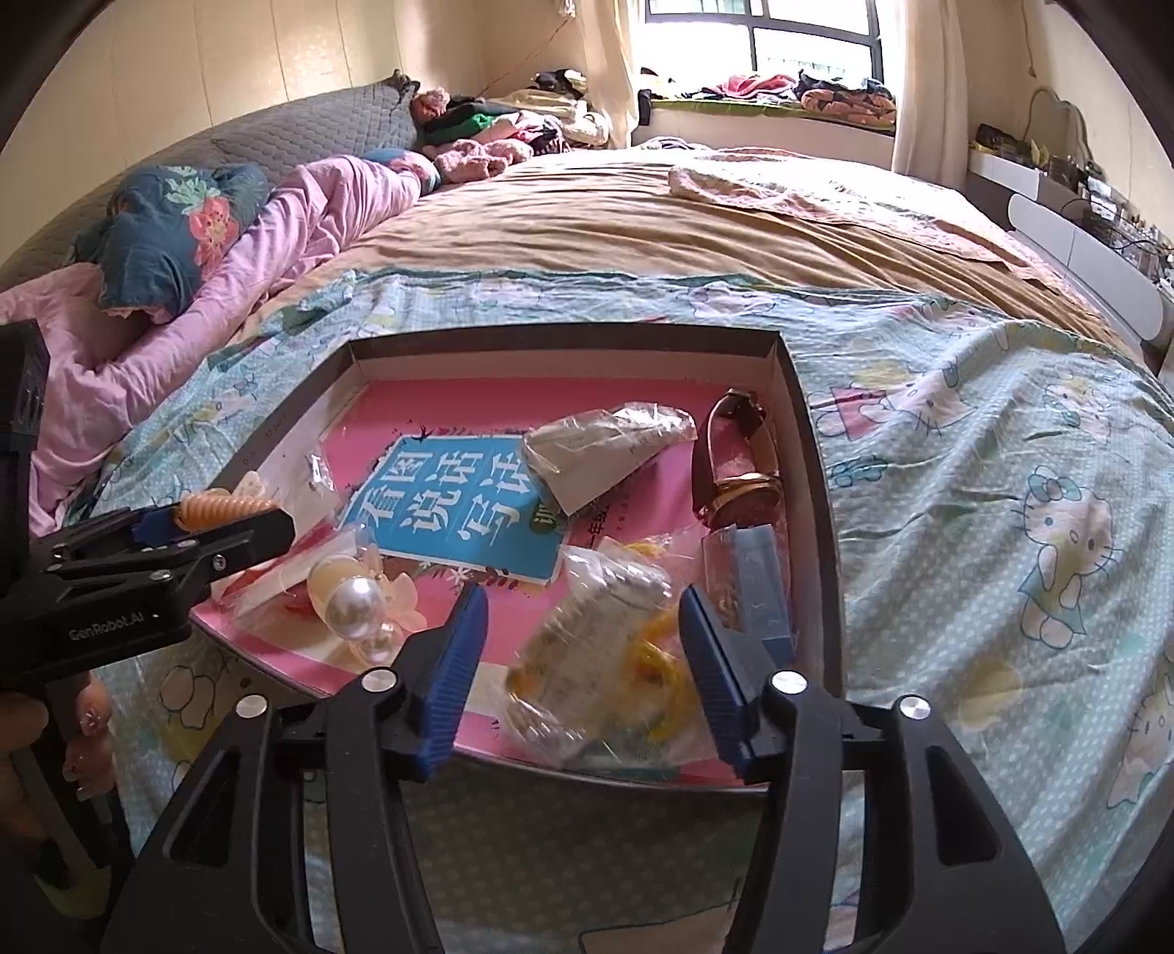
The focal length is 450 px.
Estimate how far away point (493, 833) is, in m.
0.112
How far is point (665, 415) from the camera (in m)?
0.201
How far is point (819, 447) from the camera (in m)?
0.160
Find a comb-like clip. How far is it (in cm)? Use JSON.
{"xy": [588, 638], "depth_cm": 13.0}
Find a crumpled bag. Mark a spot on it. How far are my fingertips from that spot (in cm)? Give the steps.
Where the fingertips would meet: at (586, 607), depth: about 12.9 cm
Crumpled bag: at (609, 448), depth: about 18.8 cm
Forward = object depth - fingertip depth = 18.8 - 12.9 = 5.9 cm
Right of the fingertips: about 1.0 cm
Down from the fingertips: about -5.1 cm
Distance = sqrt(forward^2 + right^2 + down^2) = sqrt(5.9^2 + 1.0^2 + (-5.1)^2) = 7.9 cm
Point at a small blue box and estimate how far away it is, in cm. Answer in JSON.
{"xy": [756, 581], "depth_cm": 12.7}
